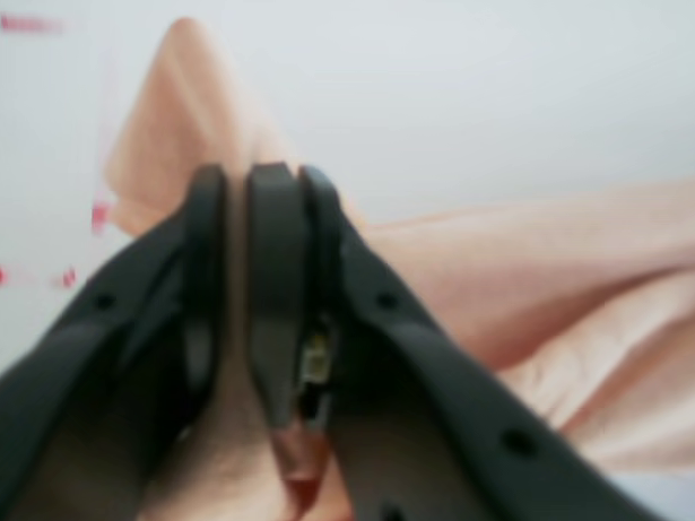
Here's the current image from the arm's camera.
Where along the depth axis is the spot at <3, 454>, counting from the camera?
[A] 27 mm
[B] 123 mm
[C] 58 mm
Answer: C
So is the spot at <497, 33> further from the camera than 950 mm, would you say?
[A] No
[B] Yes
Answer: A
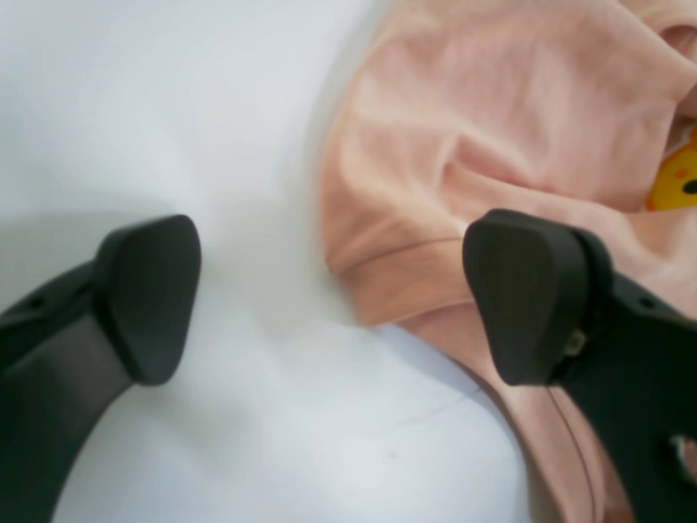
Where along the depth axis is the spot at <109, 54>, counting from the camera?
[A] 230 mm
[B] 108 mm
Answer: B
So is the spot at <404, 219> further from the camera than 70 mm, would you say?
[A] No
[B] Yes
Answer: B
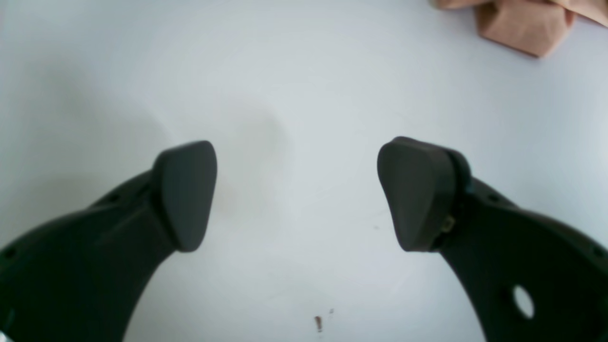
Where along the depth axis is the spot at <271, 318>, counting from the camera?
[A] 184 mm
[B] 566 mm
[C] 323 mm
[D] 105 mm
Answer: A
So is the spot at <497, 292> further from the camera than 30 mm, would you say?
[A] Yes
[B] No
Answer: A
